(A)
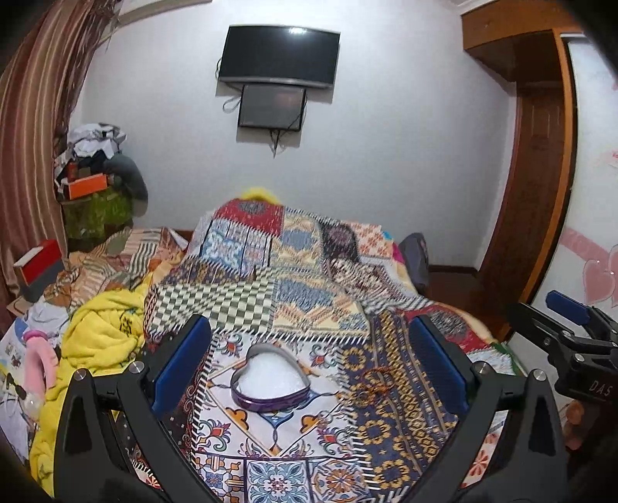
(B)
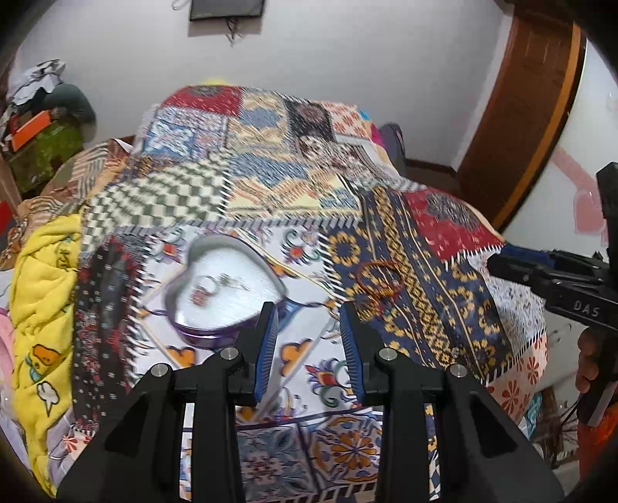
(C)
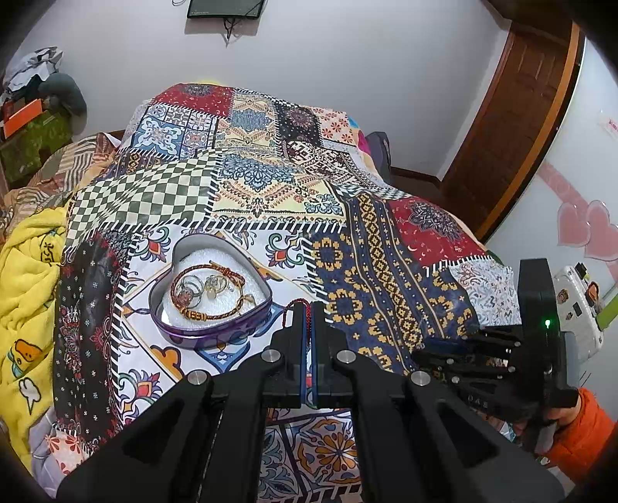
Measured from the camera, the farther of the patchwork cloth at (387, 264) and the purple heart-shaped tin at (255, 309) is the patchwork cloth.
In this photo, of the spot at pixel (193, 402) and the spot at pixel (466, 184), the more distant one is the spot at pixel (466, 184).
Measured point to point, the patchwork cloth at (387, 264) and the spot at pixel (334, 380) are 0.26 meters apart.
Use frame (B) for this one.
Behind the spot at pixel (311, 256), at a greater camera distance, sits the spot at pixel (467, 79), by 0.96 meters.
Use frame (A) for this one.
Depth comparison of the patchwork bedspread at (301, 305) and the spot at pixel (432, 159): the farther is the spot at pixel (432, 159).
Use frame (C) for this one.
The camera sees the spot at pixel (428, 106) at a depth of 1.46 meters.
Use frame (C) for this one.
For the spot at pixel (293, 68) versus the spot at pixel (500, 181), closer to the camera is the spot at pixel (293, 68).
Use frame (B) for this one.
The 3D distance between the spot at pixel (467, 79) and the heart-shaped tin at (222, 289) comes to 2.22 meters.
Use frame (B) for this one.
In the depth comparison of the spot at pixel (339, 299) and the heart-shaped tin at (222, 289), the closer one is the heart-shaped tin at (222, 289).
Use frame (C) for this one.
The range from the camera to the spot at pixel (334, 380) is 0.07 meters.
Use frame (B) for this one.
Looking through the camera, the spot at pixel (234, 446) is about 0.04 meters away.
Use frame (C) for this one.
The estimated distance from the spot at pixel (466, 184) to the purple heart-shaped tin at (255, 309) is 2.15 meters.
